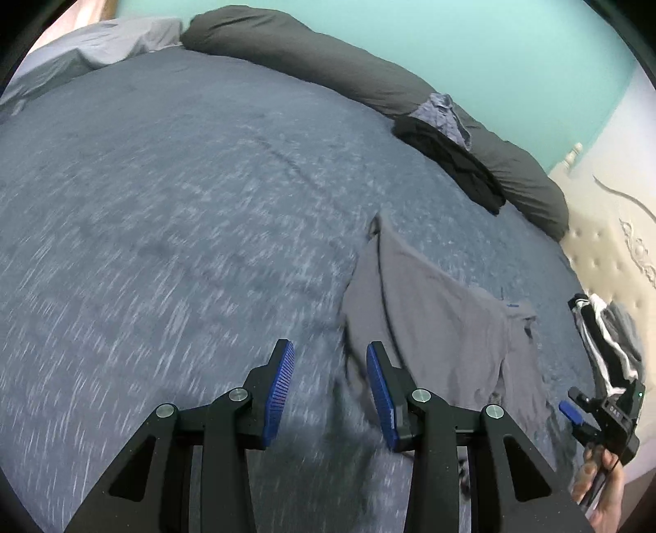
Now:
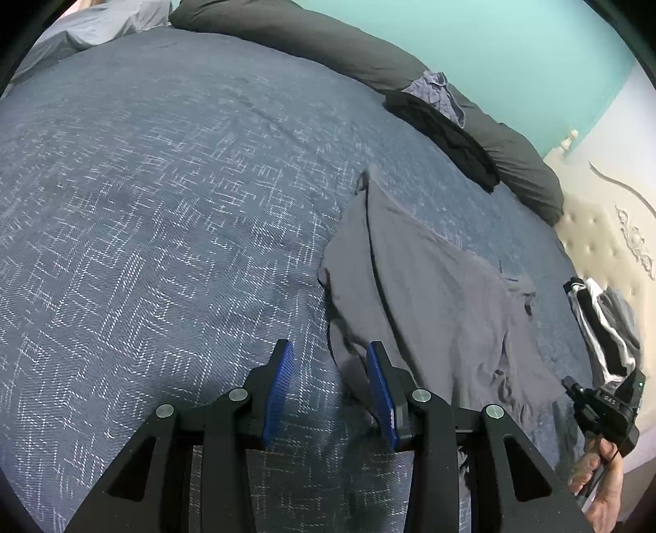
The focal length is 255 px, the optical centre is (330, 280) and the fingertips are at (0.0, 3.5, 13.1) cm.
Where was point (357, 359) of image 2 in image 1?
[367, 387]
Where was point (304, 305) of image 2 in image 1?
[326, 345]
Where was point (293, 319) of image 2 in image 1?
[318, 357]
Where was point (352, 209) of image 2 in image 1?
[366, 256]
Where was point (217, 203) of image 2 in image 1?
[248, 255]
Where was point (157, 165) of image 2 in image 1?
[190, 216]
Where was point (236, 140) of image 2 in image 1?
[259, 187]
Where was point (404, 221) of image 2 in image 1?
[412, 264]
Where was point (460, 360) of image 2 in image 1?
[459, 389]
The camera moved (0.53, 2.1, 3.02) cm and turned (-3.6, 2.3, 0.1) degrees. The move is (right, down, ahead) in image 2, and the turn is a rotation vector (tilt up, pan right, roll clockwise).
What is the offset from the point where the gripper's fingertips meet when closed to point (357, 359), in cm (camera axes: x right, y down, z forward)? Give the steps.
Match in image 1: (367, 387)
Lens distortion: too large to triangulate
Estimated depth ≈ 14.6 cm
Right of the camera ≈ 1.6 cm
Down from the camera ≈ 4.7 cm
Offset = (right, down, depth) − fingertips = (1.6, 4.7, 14.6) − (0.0, 3.5, 13.1) = (1.6, 1.2, 1.5) cm
Would the fingertips close on that exact spot? maybe
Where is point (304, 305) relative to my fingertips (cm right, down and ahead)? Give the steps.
Match in image 1: (326, 345)
Lens distortion: too large to triangulate
Estimated depth ≈ 14.9 cm
Right of the camera = (x − centre x) × depth / focal length = (304 − 330) × 14.9 / 255 = -1.5 cm
Down from the camera = (y − centre y) × depth / focal length = (305 − 280) × 14.9 / 255 = 1.5 cm
Offset = (right, down, depth) − fingertips = (-1.5, 1.5, 14.9) − (0.0, 3.5, 13.1) = (-1.5, -2.0, 1.8) cm
Would the fingertips close on that exact spot? no
